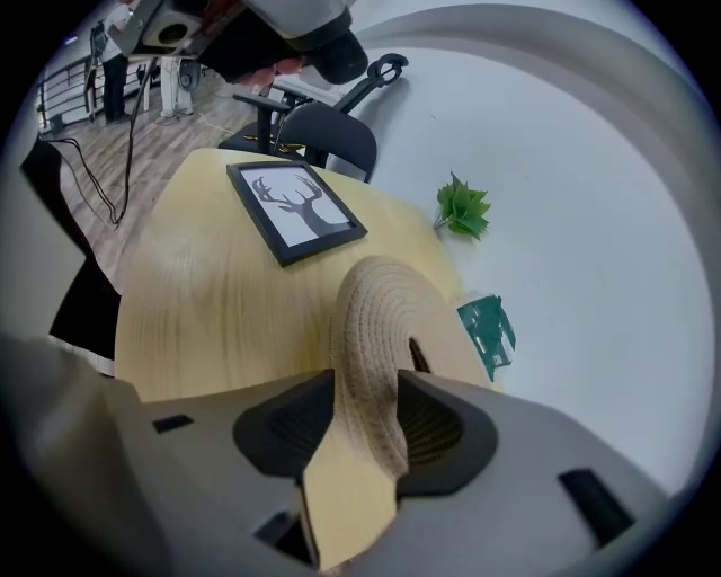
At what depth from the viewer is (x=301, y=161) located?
0.295 metres

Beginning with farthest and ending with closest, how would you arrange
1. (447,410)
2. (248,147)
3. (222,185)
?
(248,147) → (222,185) → (447,410)

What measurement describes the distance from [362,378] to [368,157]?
92.9 cm

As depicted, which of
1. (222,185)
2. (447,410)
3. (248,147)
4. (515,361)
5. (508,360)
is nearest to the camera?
(447,410)

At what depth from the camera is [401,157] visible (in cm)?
60.8

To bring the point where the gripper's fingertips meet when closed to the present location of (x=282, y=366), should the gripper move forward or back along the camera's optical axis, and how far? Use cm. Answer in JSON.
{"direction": "forward", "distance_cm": 3.8}

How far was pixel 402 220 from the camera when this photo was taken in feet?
1.357

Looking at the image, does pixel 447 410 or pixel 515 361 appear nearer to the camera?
pixel 447 410

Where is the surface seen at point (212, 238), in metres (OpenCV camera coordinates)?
(-0.177, -0.058, 0.156)

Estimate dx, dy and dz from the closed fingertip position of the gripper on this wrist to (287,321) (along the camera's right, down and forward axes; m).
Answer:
(-0.073, -0.018, 0.060)

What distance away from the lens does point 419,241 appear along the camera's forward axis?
40.8 centimetres

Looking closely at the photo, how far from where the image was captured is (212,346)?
4.66 inches

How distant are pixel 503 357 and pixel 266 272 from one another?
0.435 m

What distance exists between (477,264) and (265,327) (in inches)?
19.19

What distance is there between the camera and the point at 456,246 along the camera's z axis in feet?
1.491

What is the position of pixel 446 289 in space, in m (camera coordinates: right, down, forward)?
(0.189, 0.002, 0.370)

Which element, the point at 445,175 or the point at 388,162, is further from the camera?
the point at 388,162

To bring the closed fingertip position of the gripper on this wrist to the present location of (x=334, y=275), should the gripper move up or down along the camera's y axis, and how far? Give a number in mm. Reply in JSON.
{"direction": "up", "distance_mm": 70}

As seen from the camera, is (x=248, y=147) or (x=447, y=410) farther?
(x=248, y=147)

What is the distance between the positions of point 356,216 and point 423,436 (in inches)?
12.99

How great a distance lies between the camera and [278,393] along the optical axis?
65mm

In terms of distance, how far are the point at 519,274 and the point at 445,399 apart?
16.87 inches

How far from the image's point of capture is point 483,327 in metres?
0.276

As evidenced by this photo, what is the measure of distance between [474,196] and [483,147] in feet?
0.623

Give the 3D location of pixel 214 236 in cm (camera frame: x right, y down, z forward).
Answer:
(-17.6, -6.2, 15.8)

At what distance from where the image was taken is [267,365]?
13.8 centimetres

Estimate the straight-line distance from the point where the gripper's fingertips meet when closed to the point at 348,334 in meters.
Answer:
0.024
